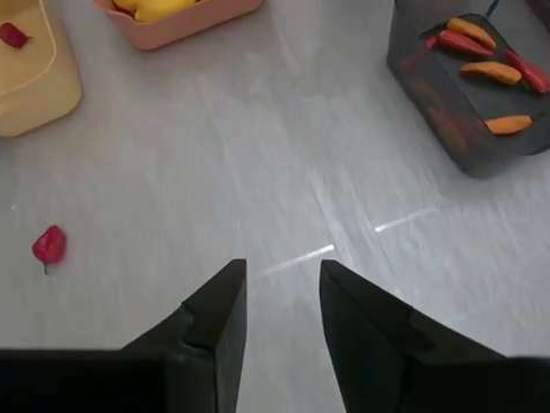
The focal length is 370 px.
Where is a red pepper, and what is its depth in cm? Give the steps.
Location: (536, 79)
Opposite edges: (507, 50), (548, 92)
Size in pixels = √((548 − 507)² + (92 − 50)²) = 59 px
Physical size ≈ 5.9 cm
Depth = focal length × physical size / size in pixels = 370 × 5.9 / 59 = 37.0 cm
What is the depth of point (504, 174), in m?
0.36
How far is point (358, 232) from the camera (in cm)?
36.5
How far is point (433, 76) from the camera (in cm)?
33.5
